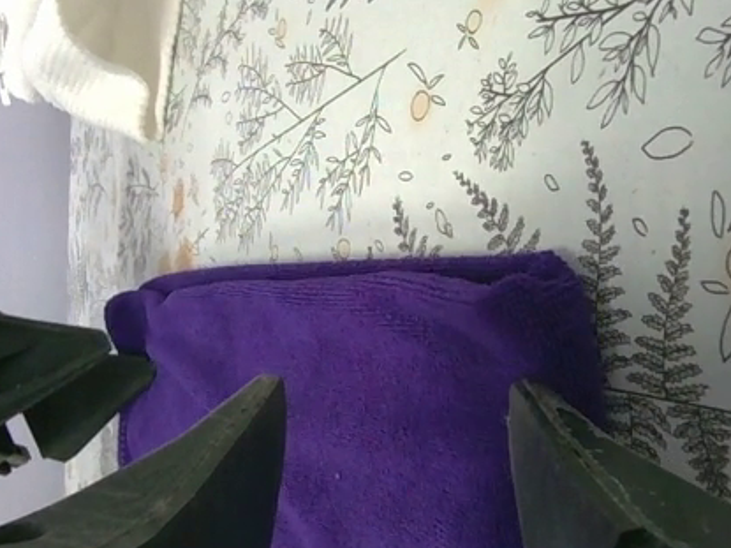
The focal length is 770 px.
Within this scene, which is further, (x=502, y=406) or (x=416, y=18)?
(x=416, y=18)

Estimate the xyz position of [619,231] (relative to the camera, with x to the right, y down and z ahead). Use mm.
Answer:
(48, -8, 141)

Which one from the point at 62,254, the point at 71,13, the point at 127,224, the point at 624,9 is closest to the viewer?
the point at 624,9

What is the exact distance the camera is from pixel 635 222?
13.8 centimetres

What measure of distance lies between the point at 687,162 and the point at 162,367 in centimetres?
30.8

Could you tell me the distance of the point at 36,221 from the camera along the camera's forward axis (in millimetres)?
797

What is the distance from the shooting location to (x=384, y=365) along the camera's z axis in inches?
7.83

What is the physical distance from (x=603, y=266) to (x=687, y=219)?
21mm

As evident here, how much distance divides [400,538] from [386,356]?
0.046 meters

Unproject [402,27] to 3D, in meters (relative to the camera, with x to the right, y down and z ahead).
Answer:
(0.010, -0.068, 0.212)

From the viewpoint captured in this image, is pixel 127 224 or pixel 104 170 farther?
pixel 104 170

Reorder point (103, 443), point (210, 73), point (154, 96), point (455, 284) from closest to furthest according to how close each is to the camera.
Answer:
point (455, 284) → point (210, 73) → point (154, 96) → point (103, 443)

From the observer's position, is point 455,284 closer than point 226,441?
No

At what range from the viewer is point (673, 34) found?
0.132 m

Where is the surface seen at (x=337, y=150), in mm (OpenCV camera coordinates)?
(-9, -39, 244)

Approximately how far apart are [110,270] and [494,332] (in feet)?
1.506

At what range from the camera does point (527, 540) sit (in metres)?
0.123

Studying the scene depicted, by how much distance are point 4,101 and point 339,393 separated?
63.9cm

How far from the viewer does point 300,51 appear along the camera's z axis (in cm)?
27.3

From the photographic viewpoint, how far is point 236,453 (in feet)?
0.348

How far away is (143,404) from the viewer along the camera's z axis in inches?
16.57

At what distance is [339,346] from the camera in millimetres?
221

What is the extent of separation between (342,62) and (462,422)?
128mm
